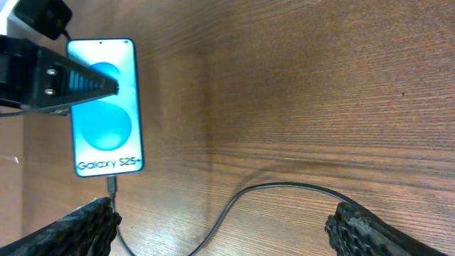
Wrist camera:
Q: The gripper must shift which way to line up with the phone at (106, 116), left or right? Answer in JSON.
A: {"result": "left"}
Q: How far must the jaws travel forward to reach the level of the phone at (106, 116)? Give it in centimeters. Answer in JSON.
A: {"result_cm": 17.1}
